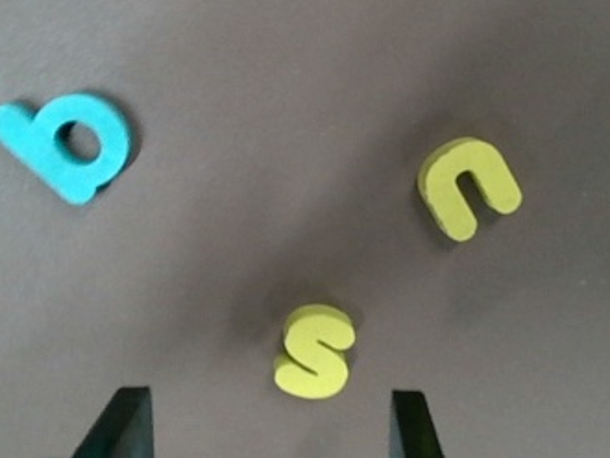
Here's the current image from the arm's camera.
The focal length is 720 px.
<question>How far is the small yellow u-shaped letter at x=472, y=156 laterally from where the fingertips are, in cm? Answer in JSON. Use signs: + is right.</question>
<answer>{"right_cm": 5.1}</answer>
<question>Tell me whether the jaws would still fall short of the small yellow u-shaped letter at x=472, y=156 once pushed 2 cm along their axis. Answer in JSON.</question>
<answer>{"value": true}</answer>
